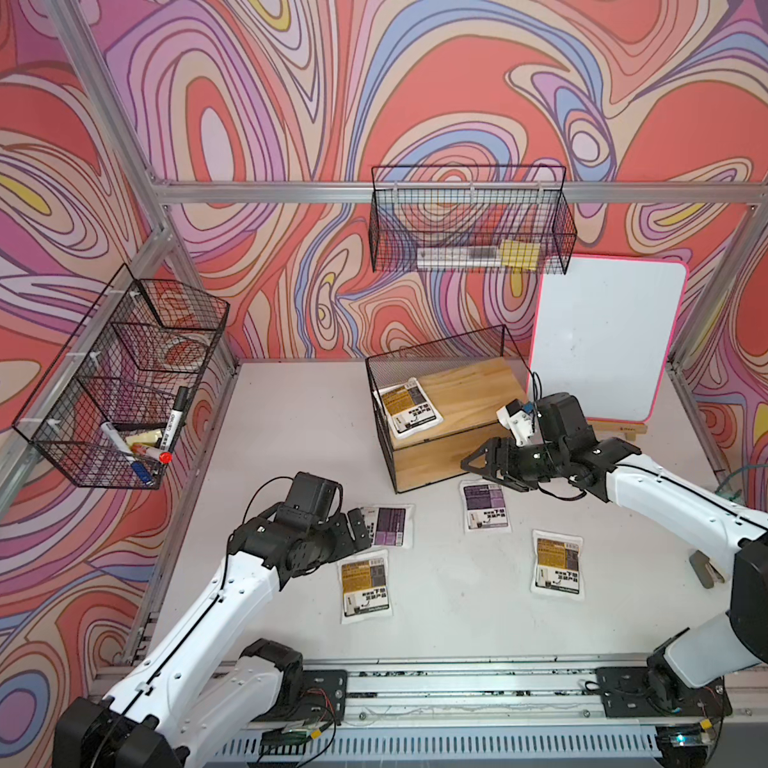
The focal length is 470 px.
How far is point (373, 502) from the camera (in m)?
0.968
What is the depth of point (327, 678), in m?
0.759
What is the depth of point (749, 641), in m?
0.472
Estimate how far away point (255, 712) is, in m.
0.595
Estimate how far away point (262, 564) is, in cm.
53.1
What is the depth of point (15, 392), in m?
0.632
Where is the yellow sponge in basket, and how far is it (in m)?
(530, 253), 0.926 m
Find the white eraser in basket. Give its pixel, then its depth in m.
(472, 255), 0.841 m
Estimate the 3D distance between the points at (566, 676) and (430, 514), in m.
0.367
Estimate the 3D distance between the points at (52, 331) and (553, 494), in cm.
78.3
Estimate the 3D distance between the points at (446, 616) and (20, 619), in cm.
61.9
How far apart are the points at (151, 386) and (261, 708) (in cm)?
63.9
